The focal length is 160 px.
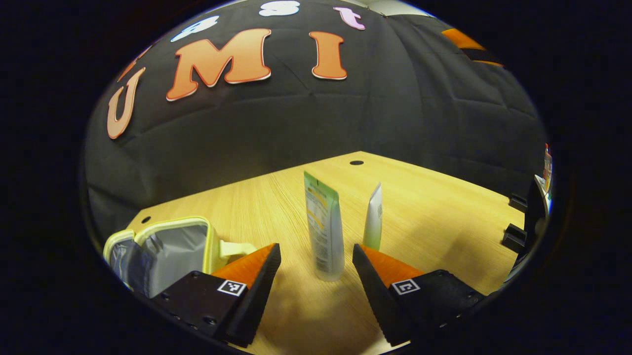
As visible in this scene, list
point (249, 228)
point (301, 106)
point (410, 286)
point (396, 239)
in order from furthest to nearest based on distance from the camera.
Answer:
1. point (301, 106)
2. point (249, 228)
3. point (396, 239)
4. point (410, 286)

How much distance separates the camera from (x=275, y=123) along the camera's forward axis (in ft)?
1.708

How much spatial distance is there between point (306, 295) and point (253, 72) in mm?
658

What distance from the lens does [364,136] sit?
2.314ft

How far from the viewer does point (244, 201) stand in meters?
0.411

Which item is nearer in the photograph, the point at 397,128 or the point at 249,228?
the point at 249,228

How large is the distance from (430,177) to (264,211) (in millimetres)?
499

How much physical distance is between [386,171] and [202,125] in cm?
64.9

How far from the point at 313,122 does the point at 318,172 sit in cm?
23.2

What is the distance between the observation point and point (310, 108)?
21.66 inches

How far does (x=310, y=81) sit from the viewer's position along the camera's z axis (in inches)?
19.33

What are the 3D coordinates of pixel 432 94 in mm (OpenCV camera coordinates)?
(504, -425, 438)

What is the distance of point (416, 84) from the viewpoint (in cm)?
43.3

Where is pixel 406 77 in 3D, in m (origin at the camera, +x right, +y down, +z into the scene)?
(0.370, -0.482, 0.428)

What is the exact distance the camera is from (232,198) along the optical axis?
1.416 ft

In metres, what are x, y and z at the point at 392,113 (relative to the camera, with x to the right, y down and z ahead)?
(0.310, -0.309, 0.531)

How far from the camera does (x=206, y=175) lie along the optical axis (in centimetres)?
49.2

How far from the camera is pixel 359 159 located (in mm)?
644

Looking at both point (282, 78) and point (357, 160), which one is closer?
point (282, 78)

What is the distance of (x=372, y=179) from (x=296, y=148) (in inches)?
12.81

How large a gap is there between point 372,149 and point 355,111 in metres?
0.206

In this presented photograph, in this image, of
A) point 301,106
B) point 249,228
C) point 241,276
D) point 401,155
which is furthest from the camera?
point 401,155

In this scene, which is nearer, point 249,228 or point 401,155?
point 249,228
